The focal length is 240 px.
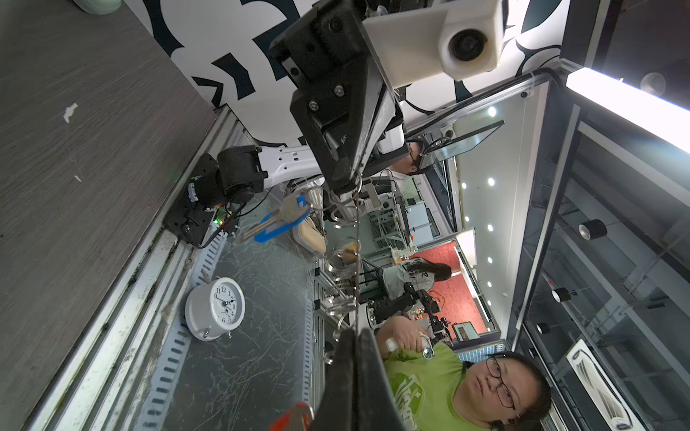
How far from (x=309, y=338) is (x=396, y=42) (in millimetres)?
710

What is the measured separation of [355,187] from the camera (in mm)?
138

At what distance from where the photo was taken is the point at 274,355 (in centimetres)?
53.2

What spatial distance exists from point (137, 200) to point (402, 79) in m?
0.421

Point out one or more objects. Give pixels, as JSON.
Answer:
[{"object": "blue-tagged key", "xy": [284, 217]}]

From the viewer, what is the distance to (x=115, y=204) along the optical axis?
33.7 cm

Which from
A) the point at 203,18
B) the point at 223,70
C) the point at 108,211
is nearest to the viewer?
the point at 108,211

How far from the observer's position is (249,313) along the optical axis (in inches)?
19.83

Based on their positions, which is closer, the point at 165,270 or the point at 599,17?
the point at 165,270

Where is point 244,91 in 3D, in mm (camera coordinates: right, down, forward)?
(-297, -293, 655)

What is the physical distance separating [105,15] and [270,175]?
378 mm

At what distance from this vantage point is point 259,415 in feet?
1.454

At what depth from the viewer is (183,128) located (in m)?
0.501

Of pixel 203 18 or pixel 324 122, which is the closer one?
pixel 324 122

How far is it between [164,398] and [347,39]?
44.4cm

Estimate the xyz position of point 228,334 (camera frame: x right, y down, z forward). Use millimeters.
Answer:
(-226, 217, 434)

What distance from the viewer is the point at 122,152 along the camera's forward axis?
0.367 meters

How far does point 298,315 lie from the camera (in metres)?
0.668
